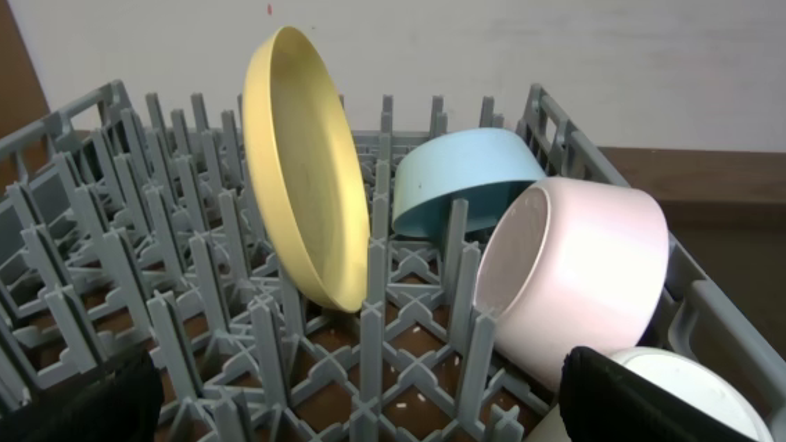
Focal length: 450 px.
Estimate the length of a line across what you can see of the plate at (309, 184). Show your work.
Real span ≈ 15.8 cm
Opposite edges: (273, 35), (336, 309)
Span in the image = √((336 − 273)² + (309 − 35)²) = 281 px
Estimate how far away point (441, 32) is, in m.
0.54
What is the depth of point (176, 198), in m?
0.46
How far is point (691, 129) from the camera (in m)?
0.56
